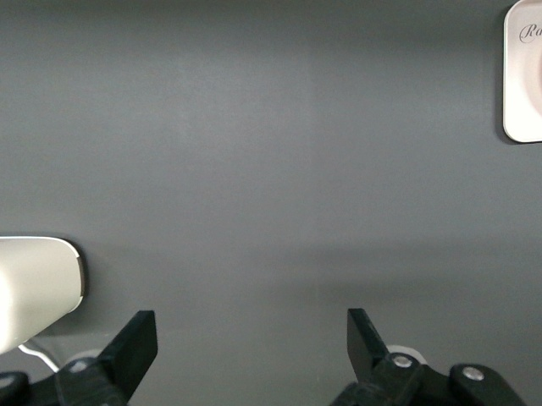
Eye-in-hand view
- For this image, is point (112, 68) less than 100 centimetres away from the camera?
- Yes
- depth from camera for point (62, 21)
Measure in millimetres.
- 521 millimetres
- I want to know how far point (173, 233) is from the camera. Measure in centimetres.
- 56.3 centimetres
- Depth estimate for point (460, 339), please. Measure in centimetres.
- 58.3 centimetres
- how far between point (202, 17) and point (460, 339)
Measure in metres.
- 0.705 metres
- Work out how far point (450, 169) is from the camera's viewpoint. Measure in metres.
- 0.546 metres
